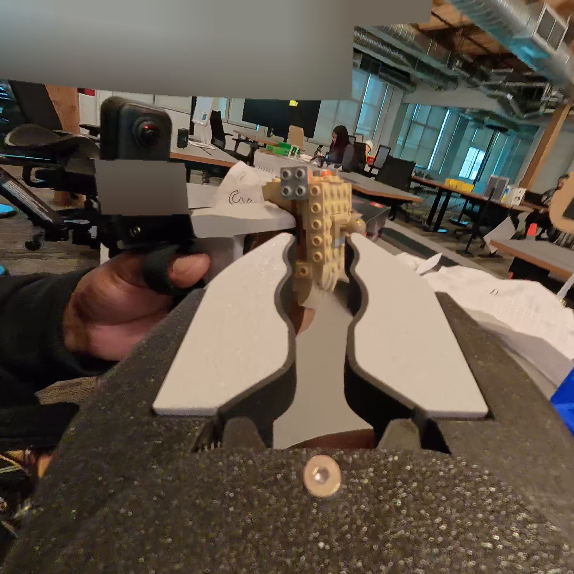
The surface at (x=69, y=241) has a depth from the camera of 2.262m.
The distance from the camera to the surface at (x=566, y=11) is 3.230m.
Of the surface at (x=538, y=356) and the surface at (x=84, y=425), the one sitting further away is the surface at (x=538, y=356).
From the surface at (x=566, y=11) to the surface at (x=84, y=425) it is 5.873m.
The vector from the surface at (x=203, y=481) to the surface at (x=487, y=421) has a length of 0.053m.
Comparing the surface at (x=203, y=481) with the surface at (x=291, y=192), the nearer to the camera is the surface at (x=203, y=481).
